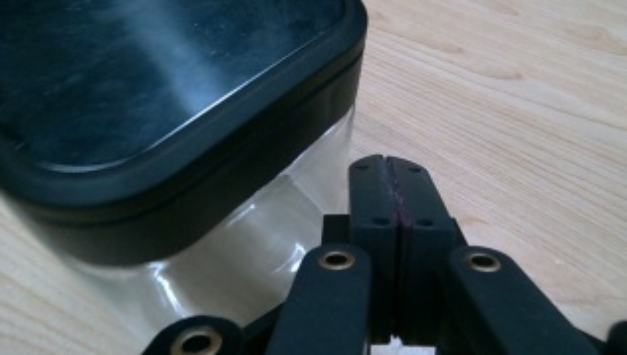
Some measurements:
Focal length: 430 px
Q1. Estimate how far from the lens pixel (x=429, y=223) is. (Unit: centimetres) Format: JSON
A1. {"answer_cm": 7.6}

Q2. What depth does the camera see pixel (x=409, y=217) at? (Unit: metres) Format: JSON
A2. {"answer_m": 0.078}

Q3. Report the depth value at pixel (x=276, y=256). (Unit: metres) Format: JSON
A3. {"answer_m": 0.148}

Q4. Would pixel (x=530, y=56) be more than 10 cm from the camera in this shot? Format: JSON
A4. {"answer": true}

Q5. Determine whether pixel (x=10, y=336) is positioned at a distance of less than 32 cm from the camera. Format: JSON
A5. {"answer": true}

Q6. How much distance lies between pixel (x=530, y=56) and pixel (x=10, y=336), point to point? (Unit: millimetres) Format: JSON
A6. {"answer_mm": 249}

